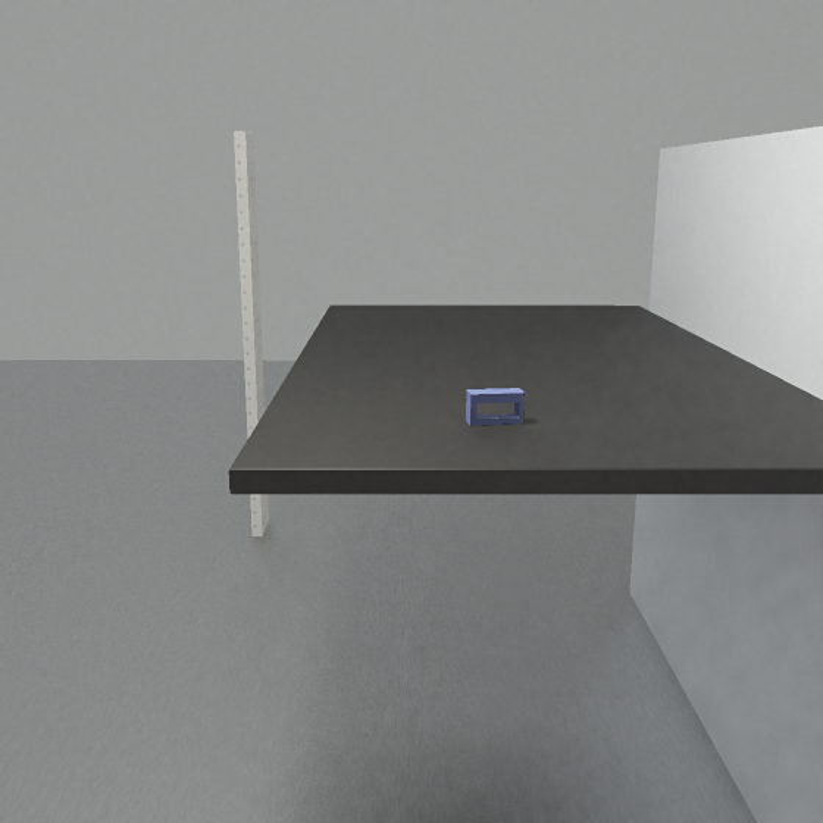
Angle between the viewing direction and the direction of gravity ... 76 deg
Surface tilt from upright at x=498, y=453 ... 90 deg
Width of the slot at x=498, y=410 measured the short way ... 20 millimetres
